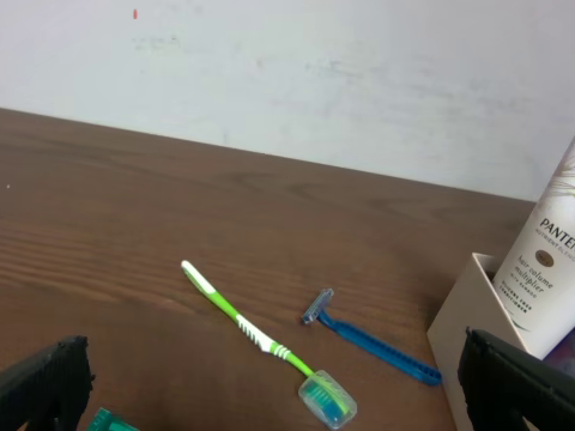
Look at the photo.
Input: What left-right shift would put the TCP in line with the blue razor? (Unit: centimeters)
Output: 8.4 centimetres right
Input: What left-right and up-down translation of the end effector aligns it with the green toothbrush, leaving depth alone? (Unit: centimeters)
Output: 4.2 centimetres right, 15.3 centimetres down
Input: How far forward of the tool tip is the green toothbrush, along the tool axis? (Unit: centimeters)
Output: 10.7 centimetres
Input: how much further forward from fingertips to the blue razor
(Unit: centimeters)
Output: 17.1 centimetres
